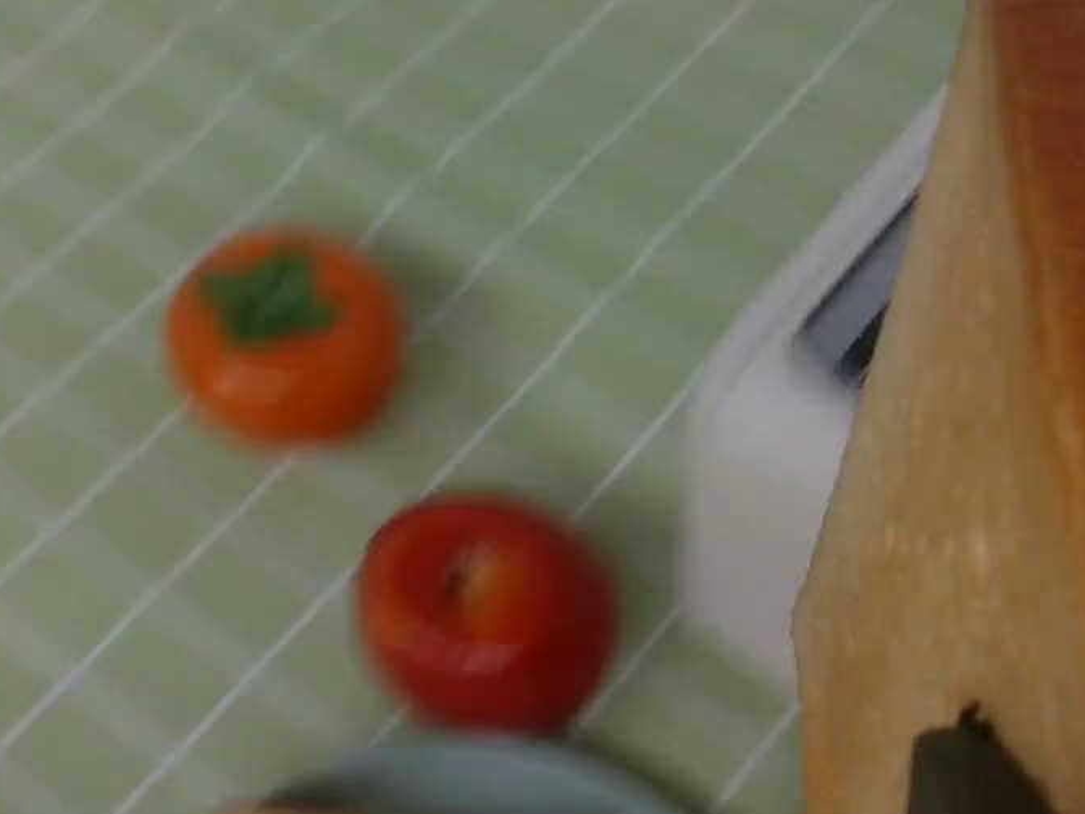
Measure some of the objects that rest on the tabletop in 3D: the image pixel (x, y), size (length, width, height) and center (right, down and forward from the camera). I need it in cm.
1. red apple: [481, 611], [7.1, 5.7, 7.7], [-1.2, 7.1, 42.8] cm

